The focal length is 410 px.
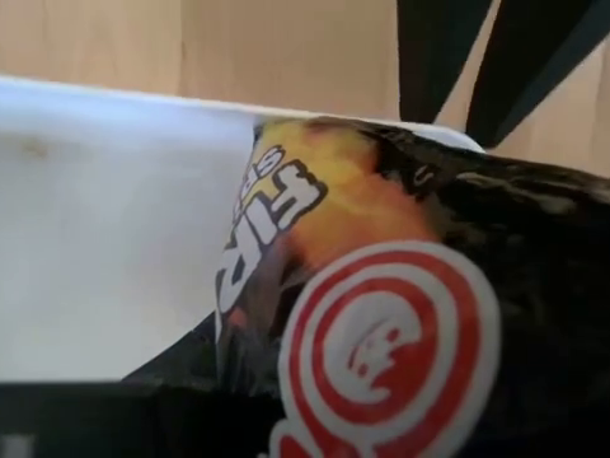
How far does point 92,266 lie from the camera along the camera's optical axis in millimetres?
161

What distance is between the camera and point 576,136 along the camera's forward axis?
0.242 meters

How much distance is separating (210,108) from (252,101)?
0.060ft

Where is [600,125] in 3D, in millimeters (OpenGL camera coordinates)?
(171, 60, -248)

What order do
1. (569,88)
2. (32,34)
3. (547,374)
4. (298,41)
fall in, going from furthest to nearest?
1. (569,88)
2. (298,41)
3. (32,34)
4. (547,374)

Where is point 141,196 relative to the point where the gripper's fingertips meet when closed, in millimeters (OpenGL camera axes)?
(-70, 32, -53)

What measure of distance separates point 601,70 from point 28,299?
31.5 cm

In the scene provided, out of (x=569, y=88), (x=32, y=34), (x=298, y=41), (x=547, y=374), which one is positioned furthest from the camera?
(x=569, y=88)

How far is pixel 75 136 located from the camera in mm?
150

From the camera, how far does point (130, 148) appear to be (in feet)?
0.521

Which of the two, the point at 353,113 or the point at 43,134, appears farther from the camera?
the point at 353,113

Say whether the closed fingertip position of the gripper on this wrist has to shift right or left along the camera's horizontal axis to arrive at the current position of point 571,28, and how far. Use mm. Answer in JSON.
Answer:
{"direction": "right", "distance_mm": 65}

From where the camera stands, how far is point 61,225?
155 mm

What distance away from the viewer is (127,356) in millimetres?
171

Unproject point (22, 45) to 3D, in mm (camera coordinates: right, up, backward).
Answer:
(-103, 67, -143)

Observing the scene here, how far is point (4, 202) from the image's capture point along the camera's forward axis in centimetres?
14.6

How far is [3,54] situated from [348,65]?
137 mm

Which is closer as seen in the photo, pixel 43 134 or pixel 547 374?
pixel 547 374

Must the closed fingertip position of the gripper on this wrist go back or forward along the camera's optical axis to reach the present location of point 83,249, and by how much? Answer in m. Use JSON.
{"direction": "forward", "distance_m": 0.049}

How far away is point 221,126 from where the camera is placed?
172mm

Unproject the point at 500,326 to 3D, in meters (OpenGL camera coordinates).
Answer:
(0.022, -0.011, -0.047)

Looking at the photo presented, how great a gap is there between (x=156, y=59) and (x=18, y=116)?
5.5 centimetres

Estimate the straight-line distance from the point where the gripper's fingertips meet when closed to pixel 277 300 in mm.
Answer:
49

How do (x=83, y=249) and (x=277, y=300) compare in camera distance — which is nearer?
(x=277, y=300)

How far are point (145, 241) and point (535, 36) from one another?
0.151 meters

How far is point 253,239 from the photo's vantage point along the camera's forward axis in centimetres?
7.4

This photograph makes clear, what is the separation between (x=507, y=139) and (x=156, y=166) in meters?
0.180
